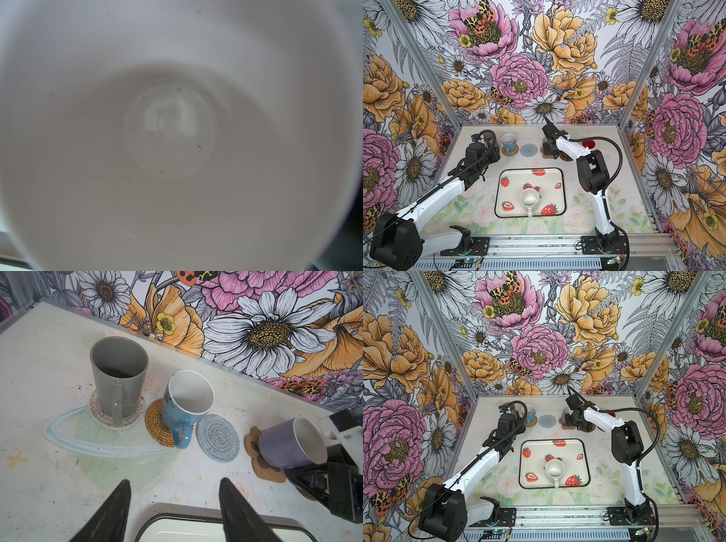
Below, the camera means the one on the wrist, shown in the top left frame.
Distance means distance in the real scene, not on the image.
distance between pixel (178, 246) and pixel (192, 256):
8 mm
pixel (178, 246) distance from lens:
69 mm
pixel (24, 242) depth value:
42 mm
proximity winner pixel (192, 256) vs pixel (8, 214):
Pixel (8, 214)
